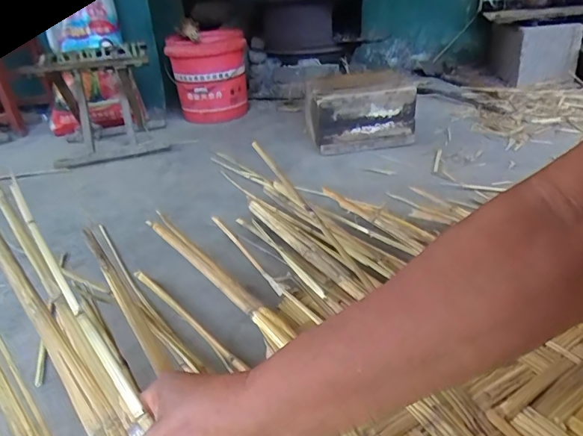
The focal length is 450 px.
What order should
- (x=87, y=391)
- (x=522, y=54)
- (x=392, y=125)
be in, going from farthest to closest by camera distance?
1. (x=522, y=54)
2. (x=392, y=125)
3. (x=87, y=391)

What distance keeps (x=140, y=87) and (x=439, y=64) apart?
1.383 meters

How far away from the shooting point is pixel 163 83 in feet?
5.673

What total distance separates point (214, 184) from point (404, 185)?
456 mm

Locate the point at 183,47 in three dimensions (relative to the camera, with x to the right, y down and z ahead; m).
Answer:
(-0.332, -0.525, 1.396)

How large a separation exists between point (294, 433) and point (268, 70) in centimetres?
197.1

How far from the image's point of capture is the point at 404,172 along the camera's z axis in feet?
3.486

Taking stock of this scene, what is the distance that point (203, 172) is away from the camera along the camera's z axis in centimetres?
117.6

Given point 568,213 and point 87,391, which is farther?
point 87,391

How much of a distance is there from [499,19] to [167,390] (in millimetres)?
1849

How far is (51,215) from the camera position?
100.4cm

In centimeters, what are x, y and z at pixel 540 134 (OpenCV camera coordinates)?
(67.1, -22.7, 122.7)

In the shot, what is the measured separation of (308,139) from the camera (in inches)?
52.50

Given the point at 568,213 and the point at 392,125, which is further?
the point at 392,125

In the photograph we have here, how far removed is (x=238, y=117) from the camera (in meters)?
1.606

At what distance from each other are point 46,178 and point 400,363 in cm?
124.9

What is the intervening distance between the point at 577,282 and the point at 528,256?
3.0cm

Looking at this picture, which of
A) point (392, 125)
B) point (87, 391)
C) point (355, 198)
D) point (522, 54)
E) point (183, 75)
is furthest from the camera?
point (522, 54)

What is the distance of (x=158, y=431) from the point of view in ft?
0.869

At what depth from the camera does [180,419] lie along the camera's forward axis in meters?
0.263

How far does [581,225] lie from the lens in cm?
24.2

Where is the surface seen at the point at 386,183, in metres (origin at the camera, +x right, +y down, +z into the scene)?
(0.212, -0.077, 1.009)

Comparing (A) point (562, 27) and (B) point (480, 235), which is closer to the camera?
(B) point (480, 235)
